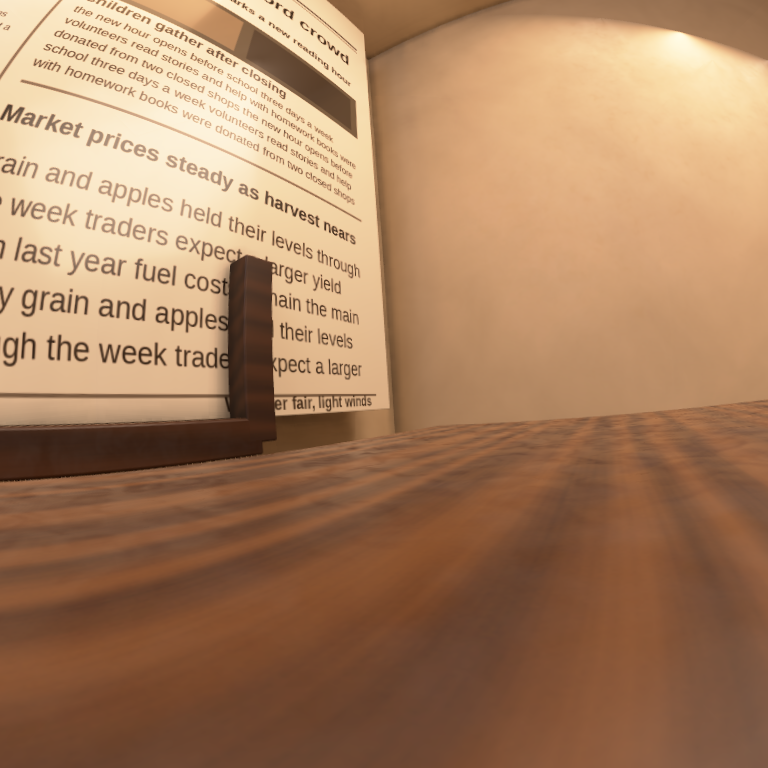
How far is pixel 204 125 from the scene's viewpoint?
0.519 m

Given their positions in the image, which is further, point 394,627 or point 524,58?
point 524,58

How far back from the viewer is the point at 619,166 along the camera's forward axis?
2.587 feet

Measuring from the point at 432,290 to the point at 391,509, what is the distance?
1.063 metres

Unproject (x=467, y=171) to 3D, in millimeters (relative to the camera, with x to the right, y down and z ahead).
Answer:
(280, -711, 1066)

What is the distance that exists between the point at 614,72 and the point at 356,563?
4.910ft

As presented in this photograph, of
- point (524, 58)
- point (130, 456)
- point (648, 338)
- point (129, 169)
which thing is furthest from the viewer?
point (524, 58)

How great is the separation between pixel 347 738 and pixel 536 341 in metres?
1.033

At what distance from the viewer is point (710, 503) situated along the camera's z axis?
88 mm

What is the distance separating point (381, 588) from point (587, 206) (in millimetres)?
1123

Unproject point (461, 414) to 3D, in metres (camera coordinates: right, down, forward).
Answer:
(0.232, 0.091, 1.081)

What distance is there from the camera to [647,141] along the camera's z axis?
725mm

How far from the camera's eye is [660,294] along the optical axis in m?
0.755

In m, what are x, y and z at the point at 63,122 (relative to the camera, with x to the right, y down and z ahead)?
(-0.481, -0.392, 0.295)

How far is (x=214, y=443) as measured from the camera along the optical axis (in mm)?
483

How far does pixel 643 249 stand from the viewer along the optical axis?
0.775 metres

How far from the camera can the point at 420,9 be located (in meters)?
1.007

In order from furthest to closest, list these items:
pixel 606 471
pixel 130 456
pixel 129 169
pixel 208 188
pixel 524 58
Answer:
pixel 524 58 → pixel 208 188 → pixel 129 169 → pixel 130 456 → pixel 606 471

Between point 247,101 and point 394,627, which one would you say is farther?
point 247,101

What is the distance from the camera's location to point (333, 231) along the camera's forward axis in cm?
82.7

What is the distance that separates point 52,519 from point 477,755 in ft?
0.590

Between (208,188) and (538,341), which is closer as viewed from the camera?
(208,188)

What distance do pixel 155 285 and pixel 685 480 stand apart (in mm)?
617
